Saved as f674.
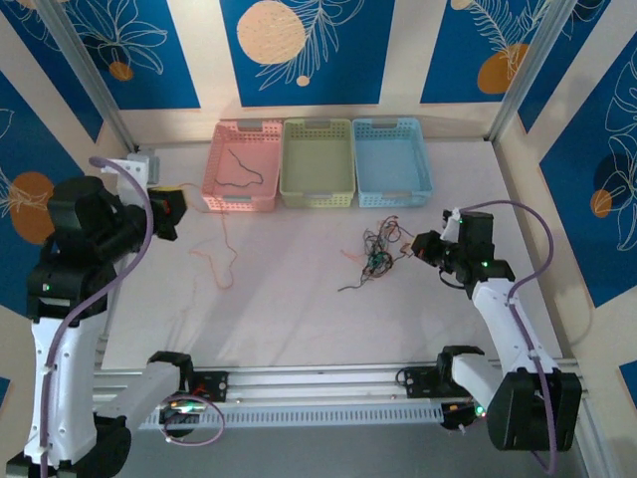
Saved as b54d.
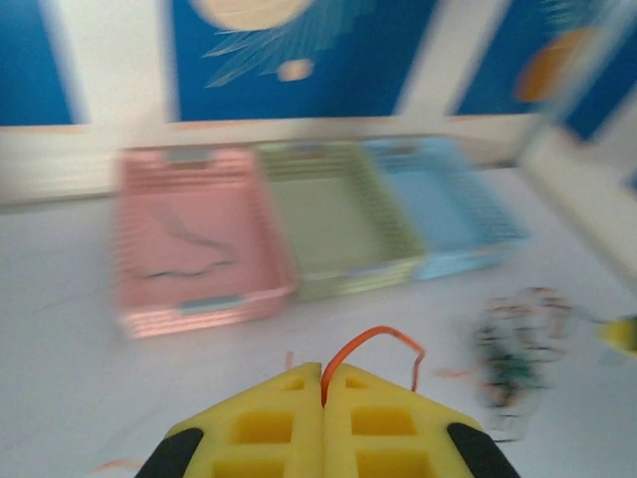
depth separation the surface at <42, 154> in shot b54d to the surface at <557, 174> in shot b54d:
33.1 cm
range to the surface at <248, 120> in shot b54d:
65.6 cm
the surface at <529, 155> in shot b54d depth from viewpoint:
96.5 cm
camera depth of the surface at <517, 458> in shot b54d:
49.5 cm
